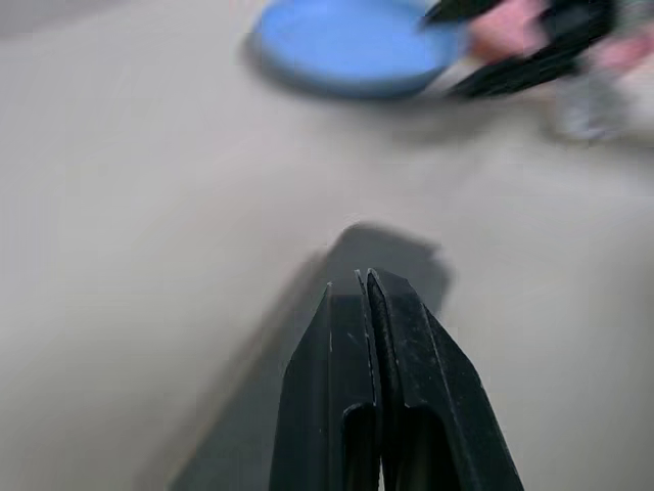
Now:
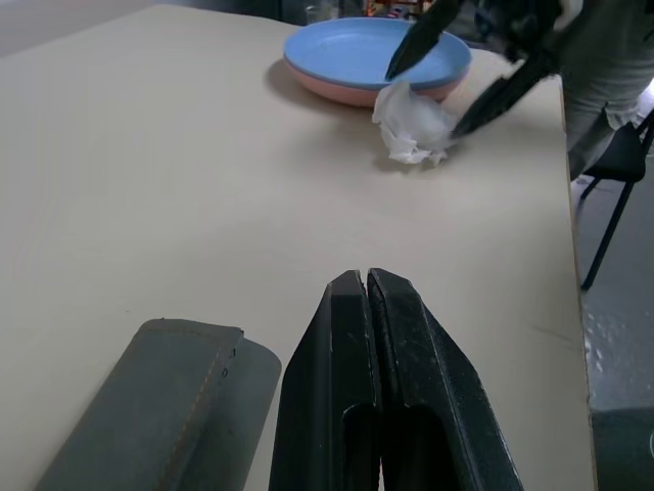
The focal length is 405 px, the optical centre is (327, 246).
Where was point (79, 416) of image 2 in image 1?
[284, 279]
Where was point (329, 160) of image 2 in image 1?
[497, 115]
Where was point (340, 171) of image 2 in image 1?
[507, 128]
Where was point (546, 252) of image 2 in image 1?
out of view
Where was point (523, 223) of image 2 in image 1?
out of view
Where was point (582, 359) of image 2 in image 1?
out of view
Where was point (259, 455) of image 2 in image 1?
hidden
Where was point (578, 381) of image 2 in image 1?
out of view
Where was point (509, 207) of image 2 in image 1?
out of view
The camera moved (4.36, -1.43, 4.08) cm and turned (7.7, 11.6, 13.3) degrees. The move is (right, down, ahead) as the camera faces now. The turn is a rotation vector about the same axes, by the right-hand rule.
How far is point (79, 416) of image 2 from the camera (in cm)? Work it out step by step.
Match in image 1: (284, 279)
Lens distortion: small
With the camera's turn undone = (284, 279) rotated by (-7.7, -11.6, -13.3) degrees = (213, 357)
Disparity in x = 213 - 79 = 134 px
Pixels from centre = 213 - 327 = -114 px
Depth = (focal length * move right - pixels from centre * move ahead) / disparity = (405 * 4.36 - (-114) * 4.08) / 134 = (1765.8 - (-465.12)) / 134 = 2230.92 / 134 = 16.6 cm
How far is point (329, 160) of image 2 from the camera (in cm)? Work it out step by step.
Match in image 1: (497, 115)
Lens distortion: small
With the camera's turn undone = (497, 115) rotated by (-7.7, -11.6, -13.3) degrees = (378, 155)
Disparity in x = 378 - 329 = 49 px
Pixels from centre = 378 - 327 = 51 px
Depth = (focal length * move right - pixels from centre * move ahead) / disparity = (405 * 4.36 - 51 * 4.08) / 49 = (1765.8 - 208.08) / 49 = 1557.72 / 49 = 31.8 cm
